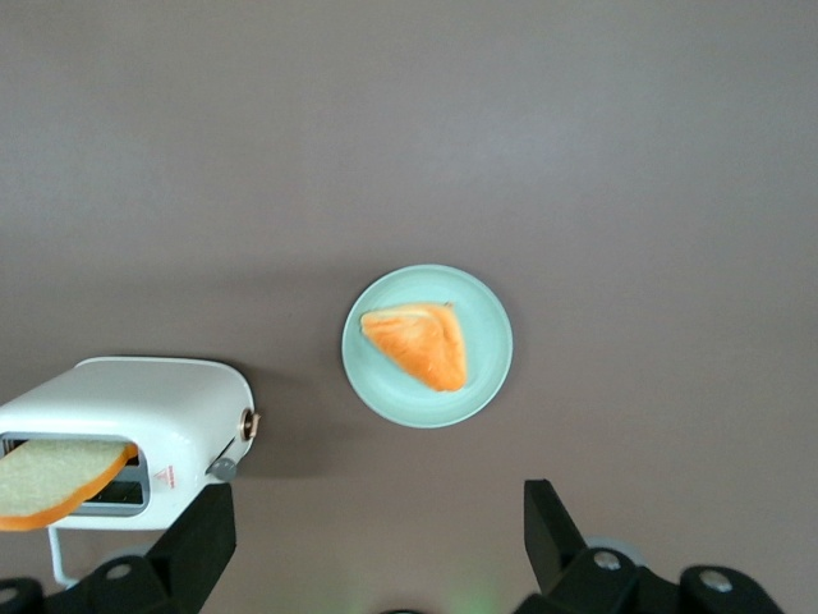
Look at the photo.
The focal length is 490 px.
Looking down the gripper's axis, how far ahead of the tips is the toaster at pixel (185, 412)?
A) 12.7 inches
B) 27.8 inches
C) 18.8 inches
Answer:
A
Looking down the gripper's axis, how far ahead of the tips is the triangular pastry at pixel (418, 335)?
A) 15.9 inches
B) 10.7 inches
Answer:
A
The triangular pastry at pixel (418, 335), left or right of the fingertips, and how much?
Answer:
0.5 inches right
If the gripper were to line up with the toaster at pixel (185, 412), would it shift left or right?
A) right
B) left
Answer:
B
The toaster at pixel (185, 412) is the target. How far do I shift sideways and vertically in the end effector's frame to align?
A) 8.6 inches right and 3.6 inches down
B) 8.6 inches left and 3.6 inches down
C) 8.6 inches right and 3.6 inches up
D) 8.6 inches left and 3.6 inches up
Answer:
B
